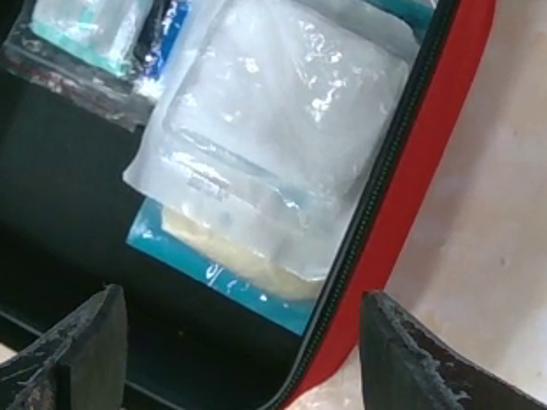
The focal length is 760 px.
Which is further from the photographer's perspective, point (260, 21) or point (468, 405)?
point (260, 21)

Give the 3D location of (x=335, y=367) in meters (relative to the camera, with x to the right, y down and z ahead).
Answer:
(0.026, 0.069, 0.325)

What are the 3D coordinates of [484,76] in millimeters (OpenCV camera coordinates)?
(90, -55, 324)

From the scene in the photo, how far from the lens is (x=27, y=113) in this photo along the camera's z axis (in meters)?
0.388

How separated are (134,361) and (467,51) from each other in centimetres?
17.5

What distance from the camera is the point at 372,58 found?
289 mm

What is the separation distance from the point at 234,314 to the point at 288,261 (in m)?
0.049

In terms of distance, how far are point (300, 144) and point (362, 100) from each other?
0.095ft

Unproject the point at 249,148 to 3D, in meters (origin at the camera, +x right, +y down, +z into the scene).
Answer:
(-0.010, -0.023, 0.302)

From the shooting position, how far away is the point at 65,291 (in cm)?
34.6

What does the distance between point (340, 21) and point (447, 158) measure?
0.248 feet

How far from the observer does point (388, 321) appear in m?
0.124

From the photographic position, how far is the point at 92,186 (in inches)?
14.71

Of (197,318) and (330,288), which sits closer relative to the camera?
(330,288)

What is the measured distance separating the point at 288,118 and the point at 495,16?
0.104 m

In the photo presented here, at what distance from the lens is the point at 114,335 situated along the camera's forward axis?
135 millimetres

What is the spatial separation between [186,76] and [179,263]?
0.086 m

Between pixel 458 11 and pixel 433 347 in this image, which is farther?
pixel 458 11

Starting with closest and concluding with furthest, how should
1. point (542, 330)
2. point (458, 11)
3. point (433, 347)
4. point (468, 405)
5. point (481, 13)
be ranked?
point (468, 405) < point (433, 347) < point (458, 11) < point (481, 13) < point (542, 330)

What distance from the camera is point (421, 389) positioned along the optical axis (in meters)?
0.096

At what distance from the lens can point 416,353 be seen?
4.28 inches

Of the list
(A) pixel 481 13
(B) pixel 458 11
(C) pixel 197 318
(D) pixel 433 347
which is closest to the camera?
(D) pixel 433 347

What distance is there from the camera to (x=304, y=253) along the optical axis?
31.0cm
